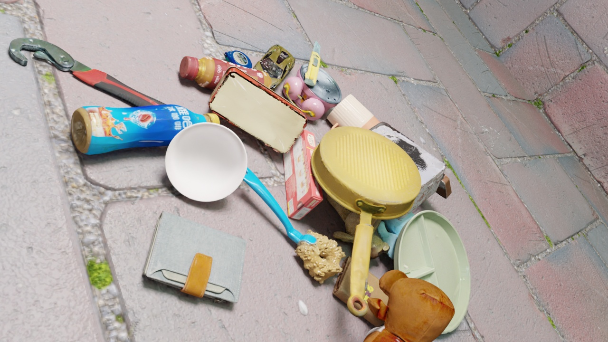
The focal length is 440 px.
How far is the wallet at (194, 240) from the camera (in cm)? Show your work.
Edge pixels: (151, 243), (242, 273)
Actual span across the view: about 13.0 cm
Apparent span = sqrt((242 - 151)^2 + (273 - 243)^2) = 96 px
Distance = focal length * actual span / apparent span = 440 * 13.0 / 96 = 59.6 cm
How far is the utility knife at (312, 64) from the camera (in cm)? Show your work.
Edge pixels: (318, 42), (308, 85)
Actual span across the view: about 10.1 cm
Apparent span = sqrt((318 - 308)^2 + (85 - 42)^2) = 44 px
Distance = focal length * actual span / apparent span = 440 * 10.1 / 44 = 101.0 cm
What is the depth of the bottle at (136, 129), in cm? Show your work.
Edge pixels: (70, 124), (220, 122)
Actual span across the view: about 22.3 cm
Apparent span = sqrt((220 - 70)^2 + (124 - 122)^2) = 150 px
Distance = focal length * actual span / apparent span = 440 * 22.3 / 150 = 65.4 cm
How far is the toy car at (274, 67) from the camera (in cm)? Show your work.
Edge pixels: (293, 56), (267, 86)
Actual span across the view: about 8.8 cm
Apparent span = sqrt((293 - 267)^2 + (86 - 56)^2) = 40 px
Distance = focal length * actual span / apparent span = 440 * 8.8 / 40 = 96.8 cm
